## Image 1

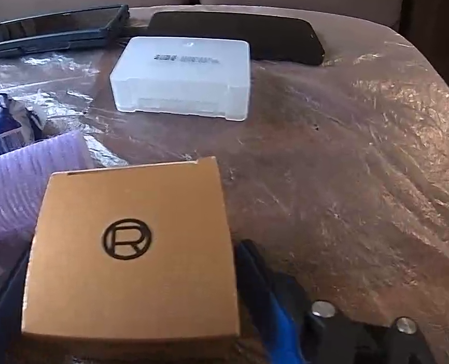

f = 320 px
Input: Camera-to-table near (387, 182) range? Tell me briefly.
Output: It's roughly 16.2 cm from the lens.
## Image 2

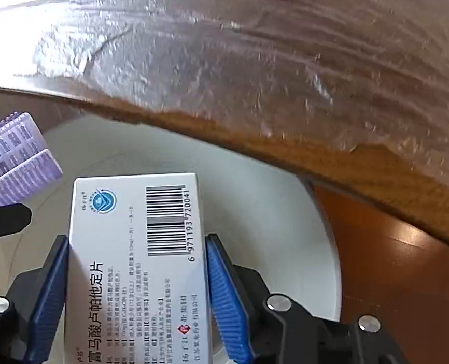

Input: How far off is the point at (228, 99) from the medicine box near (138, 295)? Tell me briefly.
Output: Best guess: 9.2 cm.
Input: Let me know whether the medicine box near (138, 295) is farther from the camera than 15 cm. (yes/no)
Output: no
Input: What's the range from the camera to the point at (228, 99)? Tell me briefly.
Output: Somewhere near 14.2 cm.
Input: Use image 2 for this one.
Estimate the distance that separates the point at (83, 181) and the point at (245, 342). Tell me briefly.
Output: Just about 8.6 cm.
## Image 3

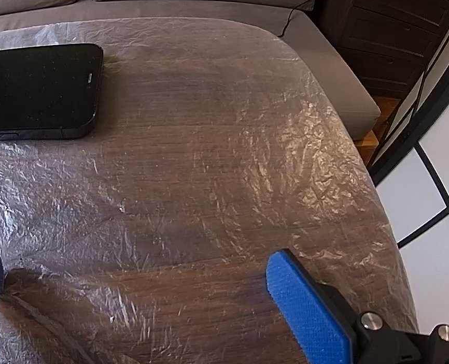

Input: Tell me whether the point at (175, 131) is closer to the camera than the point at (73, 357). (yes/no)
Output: no
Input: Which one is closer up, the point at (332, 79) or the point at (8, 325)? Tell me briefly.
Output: The point at (8, 325) sits closer.
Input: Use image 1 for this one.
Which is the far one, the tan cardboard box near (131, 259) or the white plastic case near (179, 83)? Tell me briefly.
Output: The more distant is the white plastic case.
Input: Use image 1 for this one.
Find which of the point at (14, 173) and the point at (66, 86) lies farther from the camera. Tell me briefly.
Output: I think the point at (66, 86).
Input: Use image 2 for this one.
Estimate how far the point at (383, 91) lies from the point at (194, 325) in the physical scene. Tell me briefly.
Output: Around 13.5 cm, point to point.
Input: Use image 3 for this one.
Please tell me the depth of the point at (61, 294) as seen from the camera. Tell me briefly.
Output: 10.6 cm from the camera.
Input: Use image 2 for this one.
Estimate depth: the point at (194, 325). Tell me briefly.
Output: Looks like 9.7 cm.
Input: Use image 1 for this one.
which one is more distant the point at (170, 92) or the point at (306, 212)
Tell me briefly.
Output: The point at (170, 92) sits farther back.
